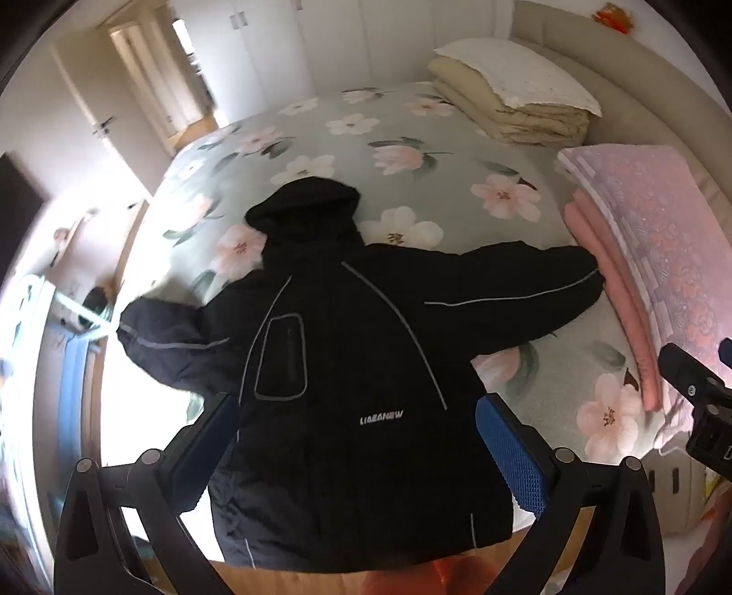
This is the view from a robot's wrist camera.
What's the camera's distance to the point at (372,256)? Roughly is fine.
23 in from the camera.

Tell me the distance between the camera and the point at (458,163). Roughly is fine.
30 in.

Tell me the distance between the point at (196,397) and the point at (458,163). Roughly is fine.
~37 in

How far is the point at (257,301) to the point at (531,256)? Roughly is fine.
Around 24 in, point to point.

